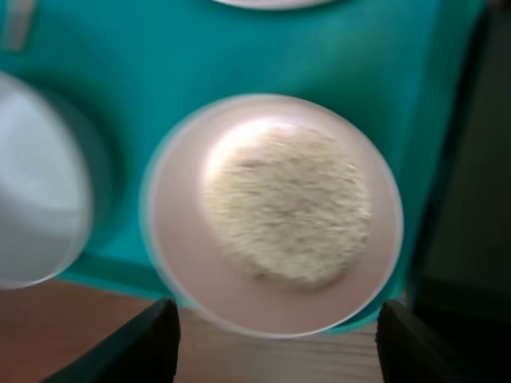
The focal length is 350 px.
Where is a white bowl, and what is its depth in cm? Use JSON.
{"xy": [257, 310], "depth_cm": 19.0}
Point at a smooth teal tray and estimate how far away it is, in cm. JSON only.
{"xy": [144, 59], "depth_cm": 20.0}
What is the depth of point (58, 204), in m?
0.230
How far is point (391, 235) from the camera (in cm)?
16.4
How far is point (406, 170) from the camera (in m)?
0.194
